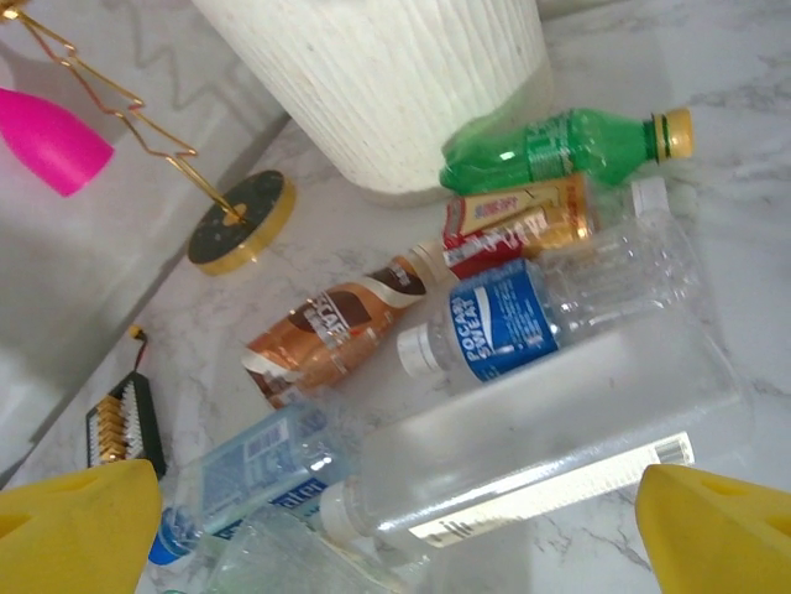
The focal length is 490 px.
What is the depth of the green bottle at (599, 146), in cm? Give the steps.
True size ≈ 16.1 cm
Edges: (445, 157), (694, 140)
Apparent size = √((694 − 445)² + (157 − 140)²) = 250 px
Depth = focal length × true size / apparent size = 490 × 16.1 / 250 = 31.6 cm
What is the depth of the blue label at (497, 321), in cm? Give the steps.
True size ≈ 4.5 cm
Edges: (457, 337), (539, 305)
Apparent size = √((539 − 457)² + (337 − 305)²) = 88 px
Depth = focal length × true size / apparent size = 490 × 4.5 / 88 = 25.1 cm
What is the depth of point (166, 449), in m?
0.42
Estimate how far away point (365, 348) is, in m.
0.34
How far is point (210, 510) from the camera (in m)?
0.28
